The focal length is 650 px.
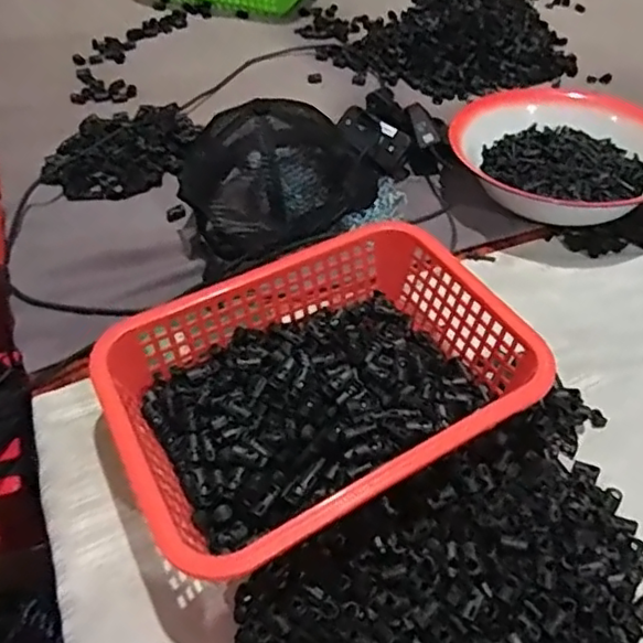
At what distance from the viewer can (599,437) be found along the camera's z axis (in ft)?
1.730

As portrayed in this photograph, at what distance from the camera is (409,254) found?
1.912 feet

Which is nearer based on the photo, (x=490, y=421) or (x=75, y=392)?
(x=490, y=421)

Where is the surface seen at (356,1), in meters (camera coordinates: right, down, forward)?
(0.060, -0.545, 1.089)

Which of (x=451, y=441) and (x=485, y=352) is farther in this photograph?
(x=485, y=352)

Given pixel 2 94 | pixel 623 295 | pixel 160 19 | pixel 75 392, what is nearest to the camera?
pixel 75 392

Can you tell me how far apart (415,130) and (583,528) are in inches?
18.56

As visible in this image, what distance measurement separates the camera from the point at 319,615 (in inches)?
16.55

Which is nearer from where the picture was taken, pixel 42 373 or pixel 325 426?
pixel 325 426

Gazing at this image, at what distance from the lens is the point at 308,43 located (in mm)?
975

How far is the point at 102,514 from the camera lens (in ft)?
1.583

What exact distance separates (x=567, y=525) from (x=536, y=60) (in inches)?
28.32

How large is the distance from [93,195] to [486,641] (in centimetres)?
57.7

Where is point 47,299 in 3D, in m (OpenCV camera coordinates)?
(-0.254, -0.021, 0.616)

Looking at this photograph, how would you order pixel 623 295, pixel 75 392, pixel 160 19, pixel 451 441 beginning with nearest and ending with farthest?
pixel 451 441
pixel 75 392
pixel 623 295
pixel 160 19

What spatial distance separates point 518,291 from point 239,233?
10.97 inches

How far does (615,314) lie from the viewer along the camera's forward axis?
618 millimetres

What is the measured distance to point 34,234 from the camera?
66.6 cm

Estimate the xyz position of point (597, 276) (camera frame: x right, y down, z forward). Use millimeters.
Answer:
(280, -46, 652)

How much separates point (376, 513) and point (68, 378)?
28.9 centimetres

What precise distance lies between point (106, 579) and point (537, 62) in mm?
860

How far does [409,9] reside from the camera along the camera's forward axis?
1.061 m

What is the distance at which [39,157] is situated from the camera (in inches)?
30.91
